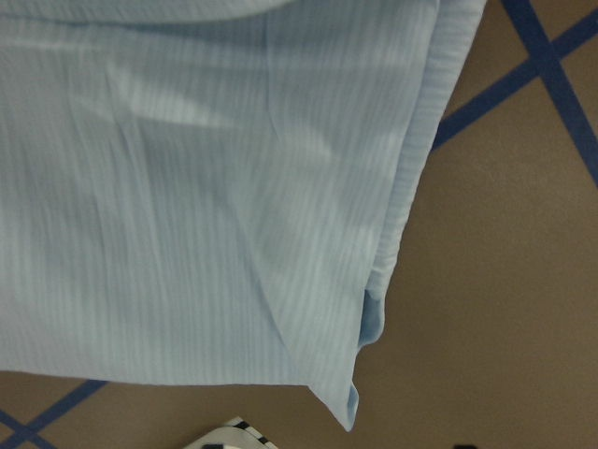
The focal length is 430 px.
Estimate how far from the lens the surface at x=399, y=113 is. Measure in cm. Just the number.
20.2
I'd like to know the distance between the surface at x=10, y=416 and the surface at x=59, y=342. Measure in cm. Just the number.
8.5
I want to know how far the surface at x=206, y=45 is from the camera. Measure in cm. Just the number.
19.2
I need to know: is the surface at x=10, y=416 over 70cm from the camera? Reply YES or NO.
NO
